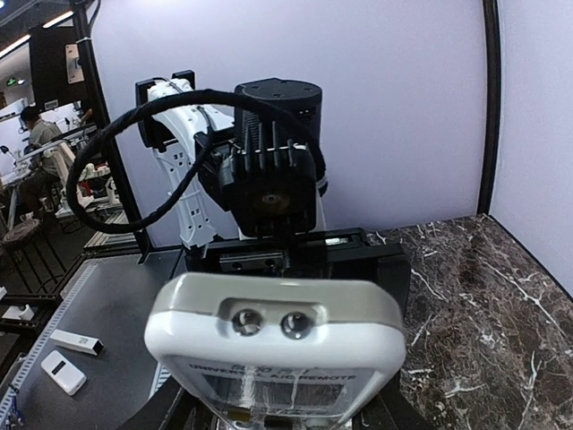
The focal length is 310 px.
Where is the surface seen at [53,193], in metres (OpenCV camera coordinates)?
(-2.492, -0.243, 2.768)

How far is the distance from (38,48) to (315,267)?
84.1 centimetres

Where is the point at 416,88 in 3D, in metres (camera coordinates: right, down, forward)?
(0.339, -0.312, 0.655)

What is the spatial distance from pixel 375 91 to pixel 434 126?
0.190 metres

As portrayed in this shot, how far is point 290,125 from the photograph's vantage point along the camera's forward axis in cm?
11.8

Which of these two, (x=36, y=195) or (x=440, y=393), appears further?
(x=36, y=195)

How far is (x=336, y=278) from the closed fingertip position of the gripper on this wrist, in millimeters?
81

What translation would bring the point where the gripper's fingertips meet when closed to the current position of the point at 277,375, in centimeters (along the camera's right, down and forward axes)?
(0.0, -2.4, -4.4)

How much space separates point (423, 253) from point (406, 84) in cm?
40.4

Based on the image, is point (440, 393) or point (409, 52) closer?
point (440, 393)

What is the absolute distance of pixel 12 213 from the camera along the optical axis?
8.122ft

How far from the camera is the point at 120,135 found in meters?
0.696

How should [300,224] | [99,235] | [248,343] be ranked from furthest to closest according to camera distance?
[99,235]
[300,224]
[248,343]

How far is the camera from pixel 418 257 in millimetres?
651

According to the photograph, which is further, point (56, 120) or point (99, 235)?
point (56, 120)

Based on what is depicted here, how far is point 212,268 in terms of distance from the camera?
180 millimetres

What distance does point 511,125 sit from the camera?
0.614m

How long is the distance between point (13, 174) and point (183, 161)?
341.0cm

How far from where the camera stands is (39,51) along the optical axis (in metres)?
0.531

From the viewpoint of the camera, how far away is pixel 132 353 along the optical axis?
0.513 meters

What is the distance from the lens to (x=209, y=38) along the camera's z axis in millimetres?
593

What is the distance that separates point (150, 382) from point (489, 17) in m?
1.097

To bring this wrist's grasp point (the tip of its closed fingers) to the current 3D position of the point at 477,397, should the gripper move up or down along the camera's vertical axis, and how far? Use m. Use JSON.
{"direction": "down", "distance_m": 0.218}

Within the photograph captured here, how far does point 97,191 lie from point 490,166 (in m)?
1.507

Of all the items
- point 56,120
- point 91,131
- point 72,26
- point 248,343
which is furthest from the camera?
point 56,120

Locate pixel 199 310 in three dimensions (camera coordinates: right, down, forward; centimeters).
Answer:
(-1.3, 1.6, 4.8)

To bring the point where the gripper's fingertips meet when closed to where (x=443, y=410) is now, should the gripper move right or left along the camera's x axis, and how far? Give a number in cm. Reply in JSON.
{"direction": "right", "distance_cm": 23.7}
